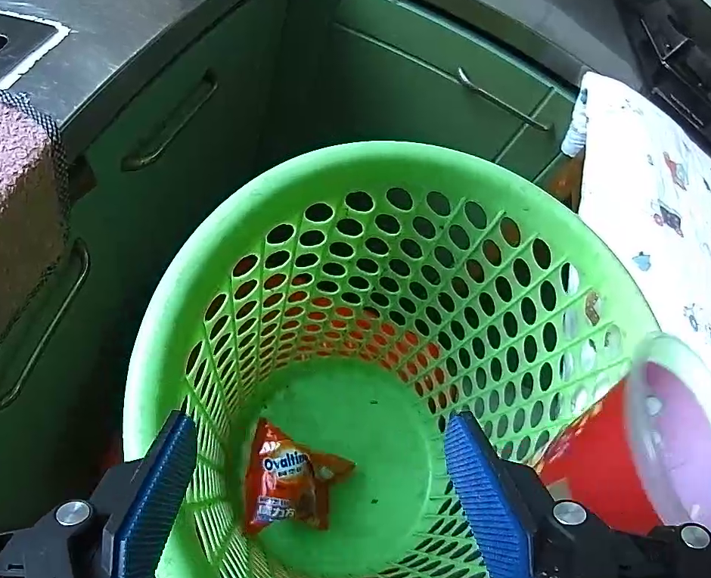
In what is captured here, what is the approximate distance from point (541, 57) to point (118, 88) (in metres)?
0.418

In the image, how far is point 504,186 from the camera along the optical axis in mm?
234

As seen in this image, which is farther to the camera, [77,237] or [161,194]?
[161,194]

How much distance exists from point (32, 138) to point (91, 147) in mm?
63

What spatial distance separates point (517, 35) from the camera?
0.423m

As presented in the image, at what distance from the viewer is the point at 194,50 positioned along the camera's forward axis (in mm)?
313

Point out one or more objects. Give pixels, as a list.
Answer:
- wrapper (292, 482)

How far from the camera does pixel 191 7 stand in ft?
0.883

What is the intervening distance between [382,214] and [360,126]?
0.386 meters

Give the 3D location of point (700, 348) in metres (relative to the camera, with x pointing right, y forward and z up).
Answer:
(0.237, 0.254, -0.038)

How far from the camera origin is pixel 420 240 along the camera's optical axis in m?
0.270

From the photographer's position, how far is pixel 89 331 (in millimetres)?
335

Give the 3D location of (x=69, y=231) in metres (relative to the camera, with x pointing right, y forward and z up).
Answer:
(-0.167, 0.236, 0.035)

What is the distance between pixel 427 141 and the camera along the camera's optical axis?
1.906 ft

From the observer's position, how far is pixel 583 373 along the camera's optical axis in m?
0.263

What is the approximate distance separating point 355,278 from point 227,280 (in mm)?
128

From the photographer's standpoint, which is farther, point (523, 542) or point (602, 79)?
point (602, 79)

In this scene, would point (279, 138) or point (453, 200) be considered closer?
point (453, 200)
